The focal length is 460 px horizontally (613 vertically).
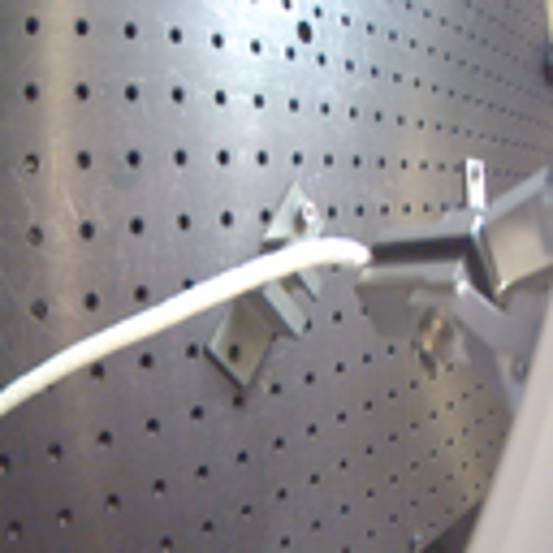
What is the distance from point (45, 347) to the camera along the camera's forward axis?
0.609 ft

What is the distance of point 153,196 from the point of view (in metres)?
0.22

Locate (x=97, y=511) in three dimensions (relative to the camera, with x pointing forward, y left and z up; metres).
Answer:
(0.199, 0.089, -0.085)

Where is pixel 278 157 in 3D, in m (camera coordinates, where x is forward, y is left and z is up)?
(0.260, 0.001, 0.053)

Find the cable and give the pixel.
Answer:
(170, 313)

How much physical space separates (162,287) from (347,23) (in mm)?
191

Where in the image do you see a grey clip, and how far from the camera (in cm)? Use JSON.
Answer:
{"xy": [261, 321], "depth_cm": 24.8}

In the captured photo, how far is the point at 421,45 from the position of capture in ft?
1.12

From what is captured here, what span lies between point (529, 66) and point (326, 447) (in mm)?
434

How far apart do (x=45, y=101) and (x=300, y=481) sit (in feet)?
0.70

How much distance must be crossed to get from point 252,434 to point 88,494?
95 millimetres

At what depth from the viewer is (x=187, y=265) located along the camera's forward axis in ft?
0.75

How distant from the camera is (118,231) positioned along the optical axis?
0.677ft

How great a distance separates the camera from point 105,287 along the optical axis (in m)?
0.20

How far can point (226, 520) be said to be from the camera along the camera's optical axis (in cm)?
24.1

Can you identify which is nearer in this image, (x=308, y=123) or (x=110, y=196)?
(x=110, y=196)

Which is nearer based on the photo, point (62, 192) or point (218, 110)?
point (62, 192)

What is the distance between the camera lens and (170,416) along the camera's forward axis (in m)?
0.22

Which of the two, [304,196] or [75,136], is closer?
[75,136]
